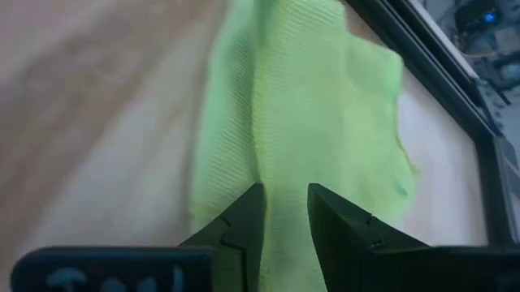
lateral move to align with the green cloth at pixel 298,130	right 0.4 inches
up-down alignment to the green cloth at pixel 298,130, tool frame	up 0.6 inches
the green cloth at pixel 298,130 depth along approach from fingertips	1.6 inches
